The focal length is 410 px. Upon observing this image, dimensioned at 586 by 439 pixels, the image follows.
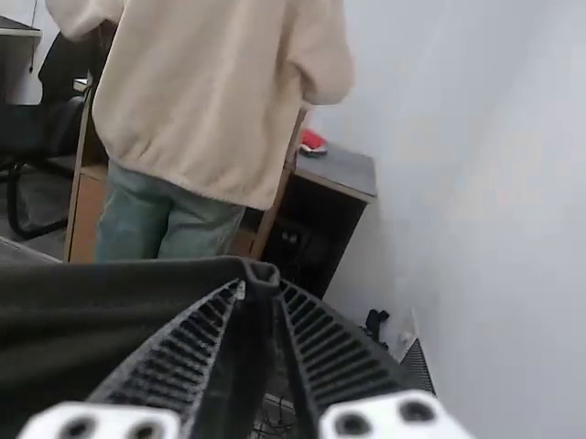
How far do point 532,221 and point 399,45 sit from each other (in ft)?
2.800

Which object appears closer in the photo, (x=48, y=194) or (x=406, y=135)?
(x=406, y=135)

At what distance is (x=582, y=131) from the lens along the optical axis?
1.005 meters

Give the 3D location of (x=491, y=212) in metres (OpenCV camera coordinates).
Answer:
(0.619, -0.007, 1.274)

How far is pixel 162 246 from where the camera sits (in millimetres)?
923

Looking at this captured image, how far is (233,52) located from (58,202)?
1509 millimetres

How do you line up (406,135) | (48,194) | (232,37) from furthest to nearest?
1. (48,194)
2. (406,135)
3. (232,37)

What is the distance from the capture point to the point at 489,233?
1.242 m

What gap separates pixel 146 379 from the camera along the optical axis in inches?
3.36

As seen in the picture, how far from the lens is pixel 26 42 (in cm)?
219.1

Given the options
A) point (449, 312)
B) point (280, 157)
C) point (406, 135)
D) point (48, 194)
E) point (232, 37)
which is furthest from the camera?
point (48, 194)

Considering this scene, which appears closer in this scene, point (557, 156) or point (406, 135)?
point (557, 156)

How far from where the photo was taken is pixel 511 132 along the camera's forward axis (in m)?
1.332

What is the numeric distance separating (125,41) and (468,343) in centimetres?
109.3

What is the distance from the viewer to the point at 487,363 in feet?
3.384

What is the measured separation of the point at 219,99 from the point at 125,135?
0.650ft

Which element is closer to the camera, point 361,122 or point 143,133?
point 143,133

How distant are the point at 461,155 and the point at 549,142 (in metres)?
0.471

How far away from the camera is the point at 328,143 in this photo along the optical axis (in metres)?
1.715

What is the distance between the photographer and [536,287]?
0.963 metres

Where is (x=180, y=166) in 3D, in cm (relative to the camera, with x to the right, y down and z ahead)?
(-20.2, -9.1, 78.4)

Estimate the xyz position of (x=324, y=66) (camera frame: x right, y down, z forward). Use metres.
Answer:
(0.065, -0.263, 0.738)

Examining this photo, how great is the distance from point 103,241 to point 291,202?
0.734 metres
